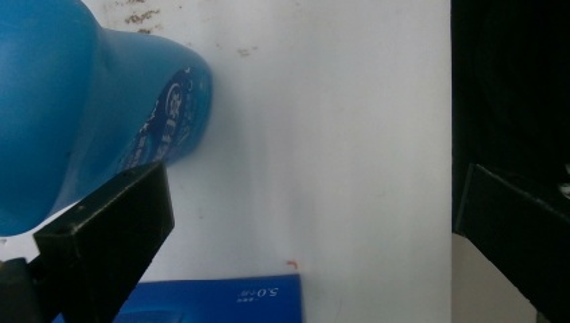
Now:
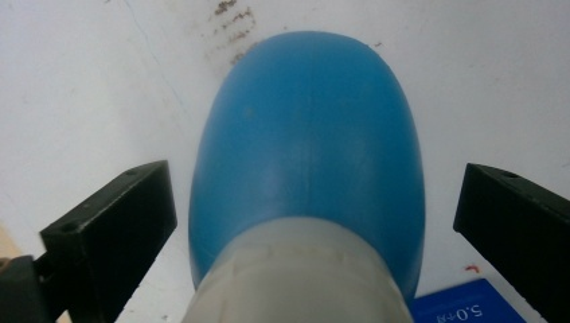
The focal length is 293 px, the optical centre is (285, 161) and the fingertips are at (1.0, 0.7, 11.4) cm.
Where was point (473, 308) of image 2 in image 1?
[273, 290]
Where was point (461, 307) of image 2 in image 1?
[265, 287]
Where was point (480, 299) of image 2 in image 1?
[283, 285]
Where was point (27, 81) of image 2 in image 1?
out of view
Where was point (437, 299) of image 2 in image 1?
[254, 281]
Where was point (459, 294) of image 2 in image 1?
[272, 280]
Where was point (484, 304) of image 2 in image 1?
[282, 289]
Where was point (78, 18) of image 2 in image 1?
out of view
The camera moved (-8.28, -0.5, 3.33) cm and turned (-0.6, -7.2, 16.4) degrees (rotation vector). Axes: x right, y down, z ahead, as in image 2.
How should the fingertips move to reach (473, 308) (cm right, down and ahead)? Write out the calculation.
In image 1: (273, 290)
Lens distortion: small
With the camera's turn undone = (273, 290) rotated by (0.6, 7.2, -16.4) degrees = (346, 281)
Disparity in x = 346 − 473 = -127 px
Pixels from centre = 346 − 285 = 61 px
Depth = (focal length × move right − pixels from centre × move ahead) ÷ disparity = (293 × (-8.28) − 61 × 3.33) ÷ (-127) = (-2426.04 − 203.13) ÷ (-127) = -2629.17 ÷ (-127) = 20.7 cm
Right of the camera ≈ 13.5 cm
Down from the camera ≈ 10.5 cm
Offset = (right, down, depth) − fingertips = (13.5, 10.5, 20.7) − (1.0, 0.7, 11.4) = (12.5, 9.8, 9.3) cm
Would closing now pinch that exact spot? no
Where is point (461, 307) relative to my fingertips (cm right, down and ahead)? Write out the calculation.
In image 1: (265, 287)
Lens distortion: small
With the camera's turn undone = (265, 287) rotated by (0.6, 7.2, -16.4) degrees = (337, 280)
Disparity in x = 337 − 461 = -124 px
Pixels from centre = 337 − 285 = 52 px
Depth = (focal length × move right − pixels from centre × move ahead) ÷ disparity = (293 × (-8.28) − 52 × 3.33) ÷ (-124) = (-2426.04 − 173.16) ÷ (-124) = -2599.2 ÷ (-124) = 21.0 cm
Right of the camera ≈ 12.8 cm
Down from the camera ≈ 10.6 cm
Offset = (right, down, depth) − fingertips = (12.8, 10.6, 21.0) − (1.0, 0.7, 11.4) = (11.8, 9.9, 9.6) cm
Would closing now pinch that exact spot? no
